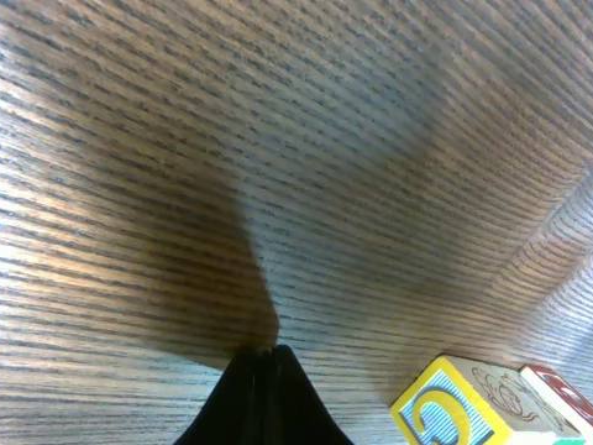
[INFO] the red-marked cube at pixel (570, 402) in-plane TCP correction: 4.4 in right and 2.0 in down
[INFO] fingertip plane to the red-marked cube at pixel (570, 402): 1.2 in
